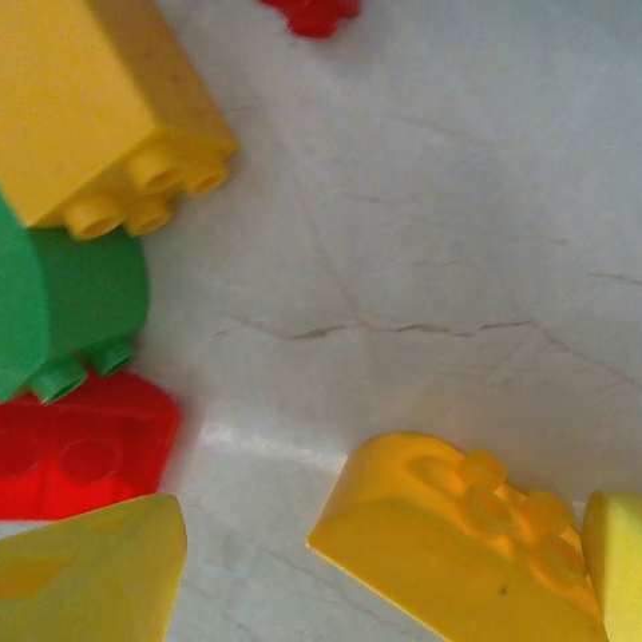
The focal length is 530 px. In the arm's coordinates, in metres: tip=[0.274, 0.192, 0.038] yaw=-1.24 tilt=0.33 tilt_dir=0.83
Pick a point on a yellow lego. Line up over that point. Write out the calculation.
Yellow lego: pixel (83, 107)
Spot straight below the gripper: (382, 520)
Error right in the image ≈ -0.046 m
Error up in the image ≈ 0.071 m
Image right, in the arm's axes = (cos(yaw), sin(yaw)) = (cos(-1.24), sin(-1.24)) = (0.325, -0.946)
Image up, in the arm's axes = (-sin(yaw), cos(yaw)) = (0.946, 0.325)
Move = error right · image right + error up · image up = -0.046 · (0.325, -0.946) + 0.071 · (0.946, 0.325) = (0.052, 0.067) m
Target = tip + move = (0.274, 0.192) + (0.052, 0.067) = (0.326, 0.259) m
Length of the move = √(0.052² + 0.067²) = 0.085 m
Lined up to begin with (within 0.02 m)? 0.085 ≥ 0.02, so no
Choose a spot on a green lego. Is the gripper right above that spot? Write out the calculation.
Green lego: pixel (46, 304)
Spot straight below the gripper: (382, 520)
Error right in the image ≈ -0.060 m
Error up in the image ≈ 0.038 m
Image right, in the arm's axes = (cos(yaw), sin(yaw)) = (cos(-1.24), sin(-1.24)) = (0.325, -0.946)
Image up, in the arm's axes = (-sin(yaw), cos(yaw)) = (0.946, 0.325)
Move = error right · image right + error up · image up = -0.060 · (0.325, -0.946) + 0.038 · (0.946, 0.325) = (0.016, 0.069) m
Target = tip + move = (0.274, 0.192) + (0.016, 0.069) = (0.290, 0.261) m
Length of the move = √(0.016² + 0.069²) = 0.071 m
Lined up (within 0.02 m)? 0.071 ≥ 0.02, so no
